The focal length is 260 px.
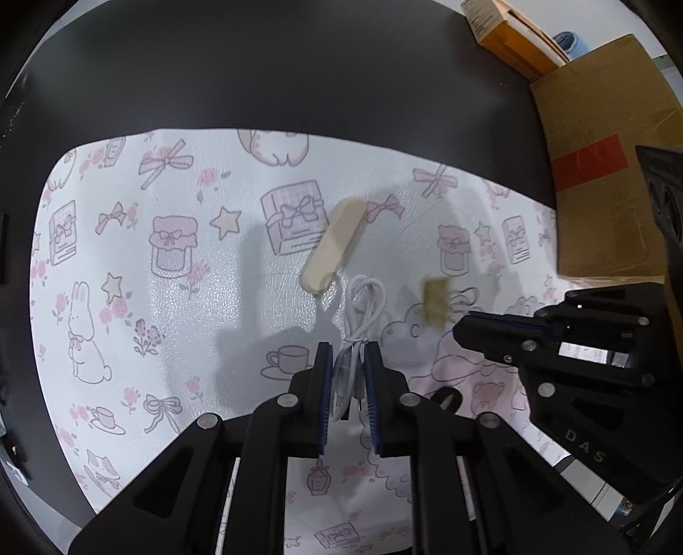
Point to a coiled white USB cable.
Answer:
(363, 308)

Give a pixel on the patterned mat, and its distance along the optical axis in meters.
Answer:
[171, 299], 0.127 meters

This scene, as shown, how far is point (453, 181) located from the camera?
0.180 m

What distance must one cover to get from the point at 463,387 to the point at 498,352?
0.093m

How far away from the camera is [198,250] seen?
0.433 feet

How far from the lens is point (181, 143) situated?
0.413ft

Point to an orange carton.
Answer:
(512, 43)

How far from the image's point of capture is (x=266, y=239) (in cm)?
14.3

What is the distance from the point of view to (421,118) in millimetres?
174

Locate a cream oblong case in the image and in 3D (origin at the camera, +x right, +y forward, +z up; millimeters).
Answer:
[335, 243], at (-7, 152, 22)

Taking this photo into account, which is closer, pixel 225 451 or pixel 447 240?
pixel 225 451

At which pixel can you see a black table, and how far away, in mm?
(299,86), 147 mm

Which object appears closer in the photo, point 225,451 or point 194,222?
point 225,451

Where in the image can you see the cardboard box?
[606, 192]

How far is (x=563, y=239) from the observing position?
0.700 ft

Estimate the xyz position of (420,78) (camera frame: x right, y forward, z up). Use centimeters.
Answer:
(6.5, 17.6, 18.1)

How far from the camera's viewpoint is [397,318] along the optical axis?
16.6cm

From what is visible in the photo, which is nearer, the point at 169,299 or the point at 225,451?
the point at 225,451

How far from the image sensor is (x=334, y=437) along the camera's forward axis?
0.154 metres

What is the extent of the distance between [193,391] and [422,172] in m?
0.212

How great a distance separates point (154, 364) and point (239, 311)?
0.223 feet

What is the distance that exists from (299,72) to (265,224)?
0.123 metres

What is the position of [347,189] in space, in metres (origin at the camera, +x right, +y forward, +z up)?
(0.000, 0.157, 0.057)
